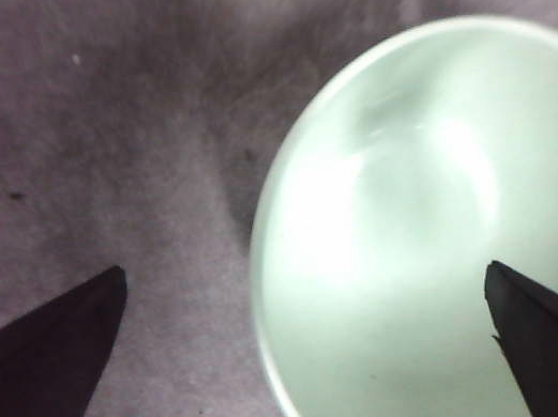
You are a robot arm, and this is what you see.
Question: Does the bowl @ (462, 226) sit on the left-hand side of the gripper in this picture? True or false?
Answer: false

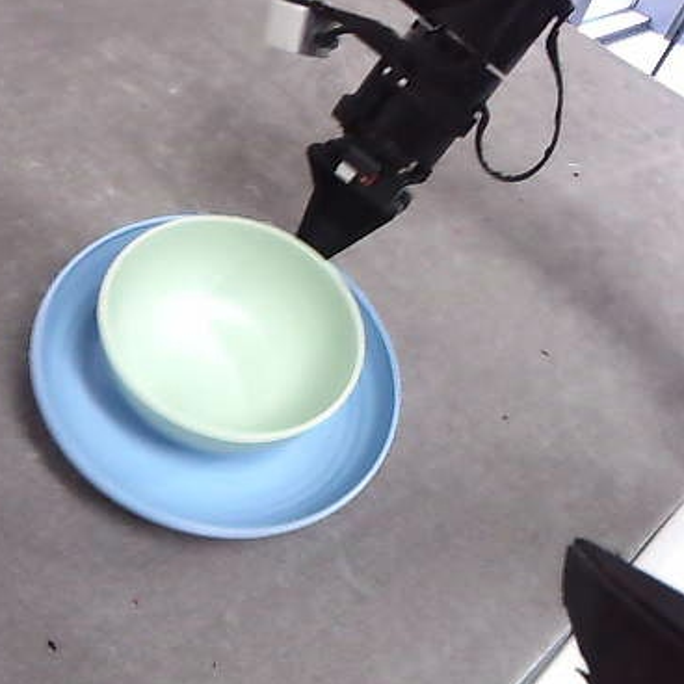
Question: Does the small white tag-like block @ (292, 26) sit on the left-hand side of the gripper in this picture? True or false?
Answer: false

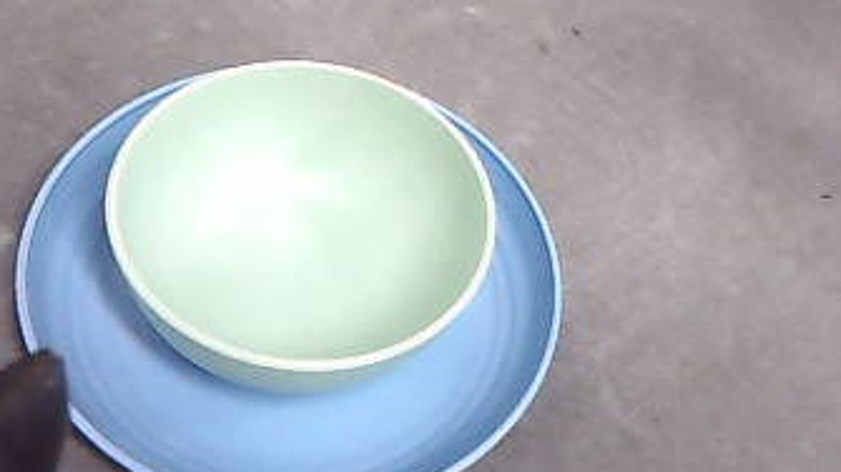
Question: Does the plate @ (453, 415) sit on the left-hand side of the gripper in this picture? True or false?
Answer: true

